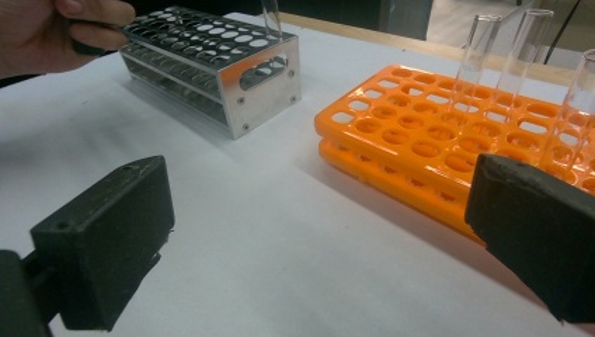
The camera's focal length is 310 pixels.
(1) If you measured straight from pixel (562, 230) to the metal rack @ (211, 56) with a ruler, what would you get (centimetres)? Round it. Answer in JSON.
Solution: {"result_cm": 28}
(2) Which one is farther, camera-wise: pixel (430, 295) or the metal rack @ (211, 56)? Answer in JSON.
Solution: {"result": "metal rack @ (211, 56)"}
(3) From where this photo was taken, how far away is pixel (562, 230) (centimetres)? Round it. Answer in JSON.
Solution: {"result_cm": 6}
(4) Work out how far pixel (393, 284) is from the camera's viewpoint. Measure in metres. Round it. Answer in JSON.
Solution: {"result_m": 0.18}
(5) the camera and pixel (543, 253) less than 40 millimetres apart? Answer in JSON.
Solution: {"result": false}
